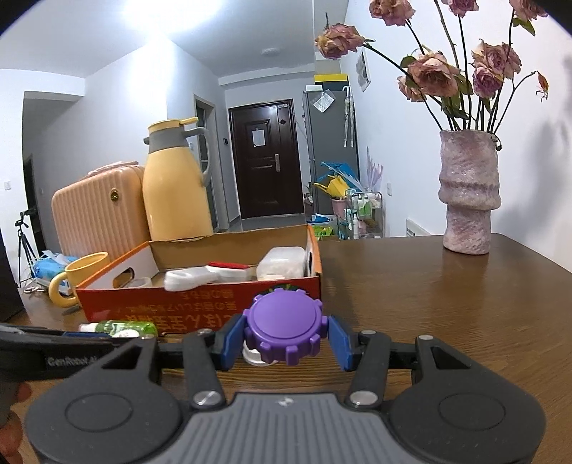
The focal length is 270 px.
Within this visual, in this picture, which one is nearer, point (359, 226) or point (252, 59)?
point (359, 226)

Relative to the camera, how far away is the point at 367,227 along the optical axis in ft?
6.515

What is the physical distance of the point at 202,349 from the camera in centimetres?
8.4

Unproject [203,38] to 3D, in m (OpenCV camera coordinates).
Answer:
(-1.024, -2.697, 2.309)

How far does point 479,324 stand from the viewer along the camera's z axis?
0.242 meters

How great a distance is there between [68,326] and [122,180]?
312mm

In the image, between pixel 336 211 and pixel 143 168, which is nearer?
pixel 143 168

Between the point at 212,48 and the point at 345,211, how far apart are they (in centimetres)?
285.0

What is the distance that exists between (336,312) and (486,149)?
396mm

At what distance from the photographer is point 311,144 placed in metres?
2.803

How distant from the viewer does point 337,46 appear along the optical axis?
0.292 m

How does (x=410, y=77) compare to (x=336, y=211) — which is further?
(x=336, y=211)

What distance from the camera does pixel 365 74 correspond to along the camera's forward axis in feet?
5.605

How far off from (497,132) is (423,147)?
60.6 centimetres

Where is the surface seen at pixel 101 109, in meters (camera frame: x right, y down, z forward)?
(-2.289, -1.836, 2.302)

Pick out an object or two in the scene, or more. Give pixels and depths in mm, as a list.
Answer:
- brown table [447, 296]: 314 mm
- purple ridged cap [285, 332]: 135 mm

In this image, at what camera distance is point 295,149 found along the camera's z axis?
4333 mm

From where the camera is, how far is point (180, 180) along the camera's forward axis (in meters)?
0.477
